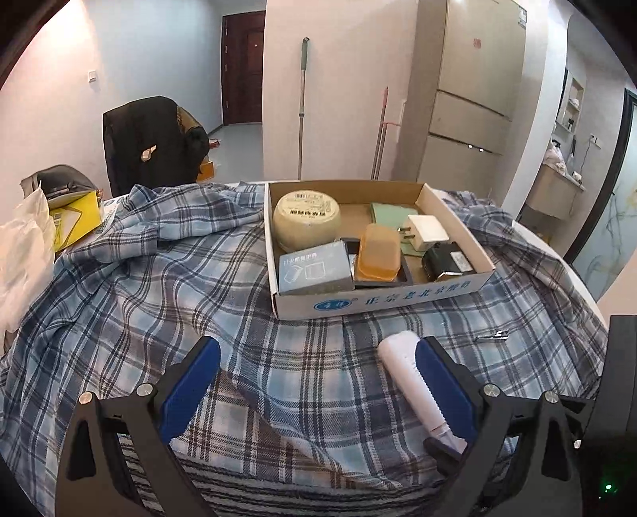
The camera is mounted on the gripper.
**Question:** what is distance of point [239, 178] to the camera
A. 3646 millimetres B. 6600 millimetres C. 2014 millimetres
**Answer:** C. 2014 millimetres

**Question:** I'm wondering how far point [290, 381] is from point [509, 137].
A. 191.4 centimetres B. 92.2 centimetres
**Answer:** A. 191.4 centimetres

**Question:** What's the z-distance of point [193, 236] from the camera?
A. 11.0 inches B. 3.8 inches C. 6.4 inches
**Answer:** A. 11.0 inches

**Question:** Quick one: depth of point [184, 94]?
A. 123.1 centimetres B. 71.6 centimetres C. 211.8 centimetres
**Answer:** C. 211.8 centimetres

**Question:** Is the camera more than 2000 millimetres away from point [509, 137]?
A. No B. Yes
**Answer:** A. No

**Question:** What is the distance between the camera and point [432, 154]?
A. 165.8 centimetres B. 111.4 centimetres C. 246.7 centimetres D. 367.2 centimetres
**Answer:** B. 111.4 centimetres

